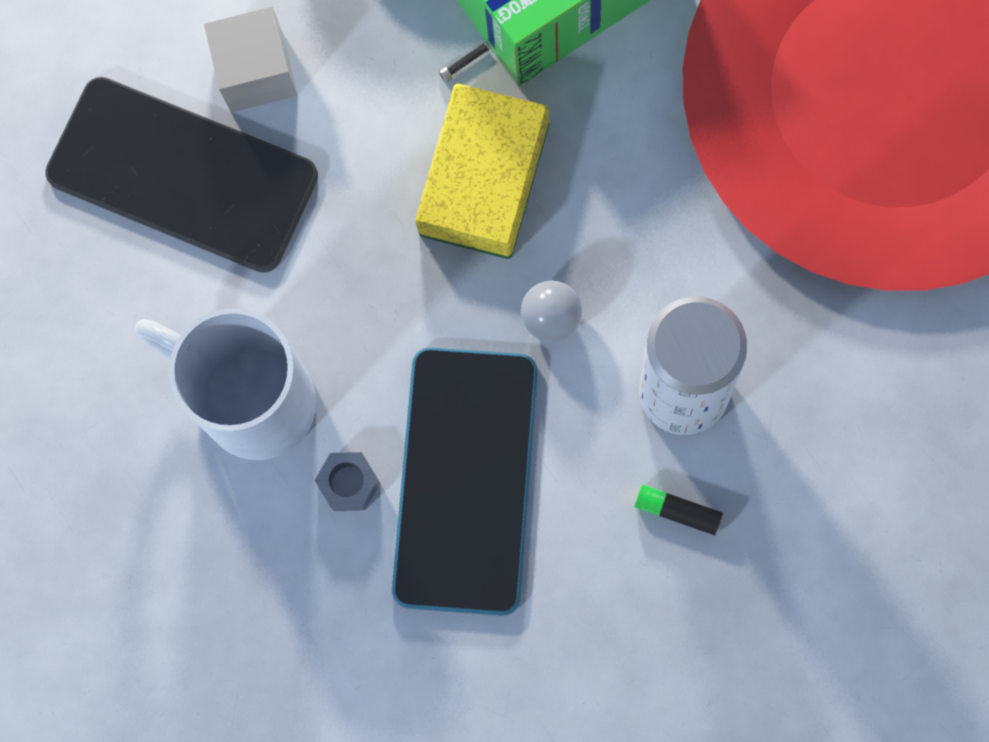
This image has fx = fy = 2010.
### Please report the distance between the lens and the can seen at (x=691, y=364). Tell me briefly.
I'd estimate 105.7 cm.

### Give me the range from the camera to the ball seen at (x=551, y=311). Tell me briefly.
That's 116.6 cm.

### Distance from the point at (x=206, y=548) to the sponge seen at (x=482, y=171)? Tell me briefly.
About 27.6 cm apart.

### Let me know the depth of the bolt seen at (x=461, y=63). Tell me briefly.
123.0 cm, roughly.

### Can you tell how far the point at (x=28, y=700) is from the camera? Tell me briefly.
Roughly 116.9 cm from the viewpoint.

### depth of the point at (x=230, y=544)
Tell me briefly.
Around 118.2 cm.

